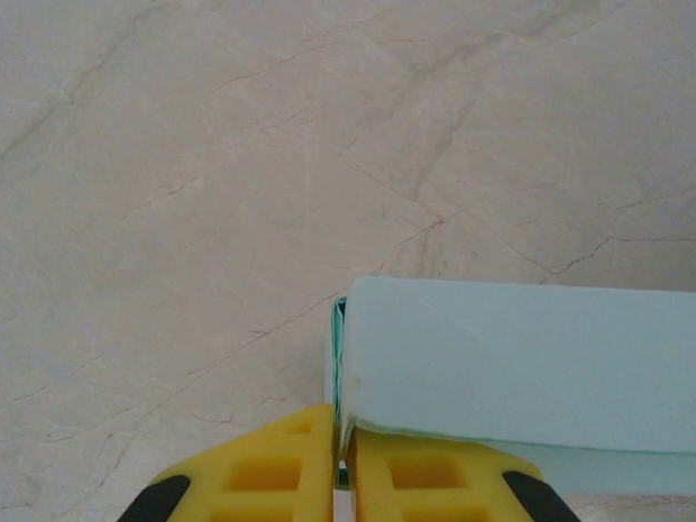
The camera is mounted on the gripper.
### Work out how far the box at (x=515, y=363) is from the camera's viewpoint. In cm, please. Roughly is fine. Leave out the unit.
9

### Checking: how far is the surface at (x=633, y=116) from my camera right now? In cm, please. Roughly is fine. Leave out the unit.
23

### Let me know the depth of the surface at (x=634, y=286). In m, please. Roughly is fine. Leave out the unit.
0.21

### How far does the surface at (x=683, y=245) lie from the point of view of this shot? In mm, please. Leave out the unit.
215

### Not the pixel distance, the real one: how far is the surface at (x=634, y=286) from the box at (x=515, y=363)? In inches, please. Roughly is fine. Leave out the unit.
6

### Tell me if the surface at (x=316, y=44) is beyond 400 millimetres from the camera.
No

